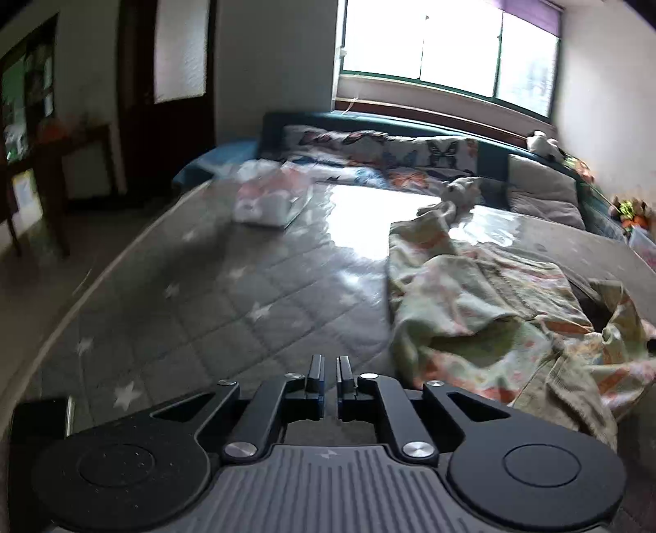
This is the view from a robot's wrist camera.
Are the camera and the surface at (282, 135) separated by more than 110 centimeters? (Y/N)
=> Y
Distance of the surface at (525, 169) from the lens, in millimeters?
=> Somewhere near 1583 millimeters.
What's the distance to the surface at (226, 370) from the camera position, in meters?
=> It's about 0.233 meters away.
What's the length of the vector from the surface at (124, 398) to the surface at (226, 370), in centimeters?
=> Roughly 9.3 centimeters in a straight line.
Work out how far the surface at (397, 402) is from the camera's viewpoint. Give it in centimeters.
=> 8.3 centimeters from the camera.
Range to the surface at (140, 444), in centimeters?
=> Approximately 5.4 centimeters.
